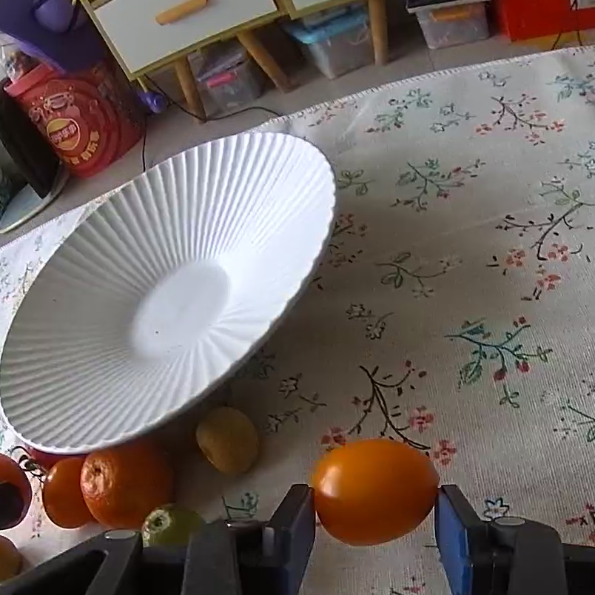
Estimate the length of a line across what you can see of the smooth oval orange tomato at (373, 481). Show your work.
Actual span ≈ 2.7 cm
Opposite edges: (364, 439), (387, 541)
Span in pixels = sqrt((387 - 364)^2 + (541 - 439)^2) = 105 px
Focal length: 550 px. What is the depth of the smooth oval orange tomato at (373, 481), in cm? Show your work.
Distance from the camera = focal length * actual span / span in pixels = 550 * 2.7 / 105 = 14.1 cm
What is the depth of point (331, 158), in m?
0.327
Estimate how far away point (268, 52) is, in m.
1.050
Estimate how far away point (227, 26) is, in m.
0.942
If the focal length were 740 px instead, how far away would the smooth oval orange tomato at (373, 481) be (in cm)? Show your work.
Distance from the camera = focal length * actual span / span in pixels = 740 * 2.7 / 105 = 19.0 cm
